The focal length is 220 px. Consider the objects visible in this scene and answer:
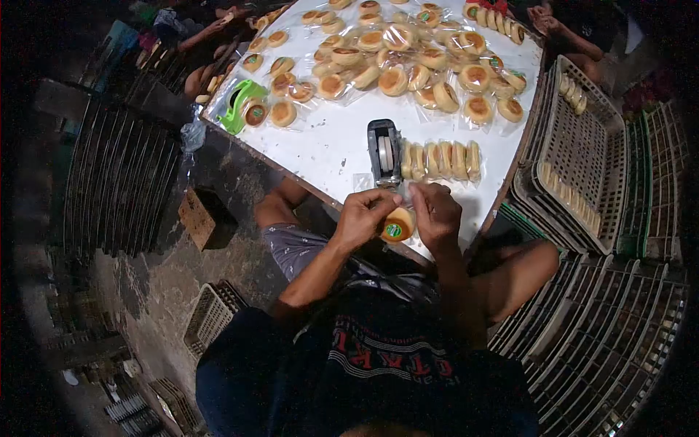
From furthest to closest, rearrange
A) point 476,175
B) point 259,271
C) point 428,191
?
1. point 259,271
2. point 476,175
3. point 428,191

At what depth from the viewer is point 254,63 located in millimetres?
661

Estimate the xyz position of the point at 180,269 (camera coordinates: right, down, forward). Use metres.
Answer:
(-1.006, 0.290, 0.982)

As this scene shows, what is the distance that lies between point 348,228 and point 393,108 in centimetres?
42.7

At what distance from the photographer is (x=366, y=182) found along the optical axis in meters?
0.594

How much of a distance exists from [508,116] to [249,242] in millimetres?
1127

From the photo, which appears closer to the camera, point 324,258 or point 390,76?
point 324,258

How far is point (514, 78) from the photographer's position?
43.1 cm

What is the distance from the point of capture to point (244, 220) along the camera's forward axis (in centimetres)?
97.6

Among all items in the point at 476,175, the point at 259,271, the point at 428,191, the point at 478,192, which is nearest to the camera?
the point at 428,191

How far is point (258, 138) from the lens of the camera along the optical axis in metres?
0.671

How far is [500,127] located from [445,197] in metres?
0.410

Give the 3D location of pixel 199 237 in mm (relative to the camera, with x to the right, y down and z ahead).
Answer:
(-669, 77, 799)

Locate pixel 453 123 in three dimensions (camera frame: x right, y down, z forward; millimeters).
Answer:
(281, -274, 552)

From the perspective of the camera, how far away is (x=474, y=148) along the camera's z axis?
462mm

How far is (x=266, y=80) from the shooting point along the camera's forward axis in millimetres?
659

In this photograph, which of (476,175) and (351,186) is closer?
(476,175)

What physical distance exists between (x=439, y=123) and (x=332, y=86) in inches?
12.92

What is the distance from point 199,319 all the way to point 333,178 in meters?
1.033

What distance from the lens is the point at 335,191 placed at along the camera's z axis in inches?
23.94

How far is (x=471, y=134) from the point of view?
0.537m

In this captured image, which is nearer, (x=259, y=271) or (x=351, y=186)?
(x=351, y=186)

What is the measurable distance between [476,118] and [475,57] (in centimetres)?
20.8
